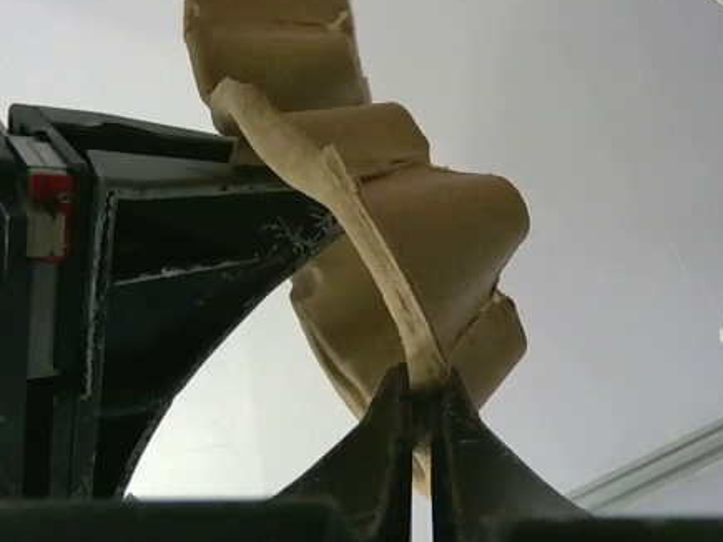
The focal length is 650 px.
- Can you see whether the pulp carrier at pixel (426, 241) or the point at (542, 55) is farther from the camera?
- The point at (542, 55) is deeper.
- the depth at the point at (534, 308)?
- The point at (534, 308) sits about 72.1 centimetres away.
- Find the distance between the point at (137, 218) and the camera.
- I'd estimate 15.9 centimetres.
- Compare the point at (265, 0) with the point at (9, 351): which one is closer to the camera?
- It looks like the point at (9, 351) is nearer.
